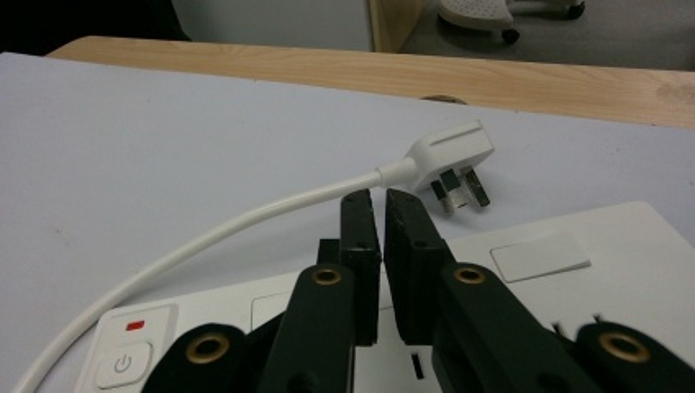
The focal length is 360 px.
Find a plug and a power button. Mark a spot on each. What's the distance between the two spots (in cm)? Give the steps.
Plug: at (448, 151), depth ~ 15.5 cm
Power button: at (123, 364), depth ~ 11.9 cm
Offset in the image plane ~ 14.2 cm
Depth offset = 15.5 - 11.9 = 3.6 cm
Distance = sqrt(offset in the image plane**2 + depth offset**2) = sqrt(14.2**2 + 3.6**2) = 14.6 cm
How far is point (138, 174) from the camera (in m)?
0.236
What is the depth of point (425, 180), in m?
0.165
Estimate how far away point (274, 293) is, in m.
0.130
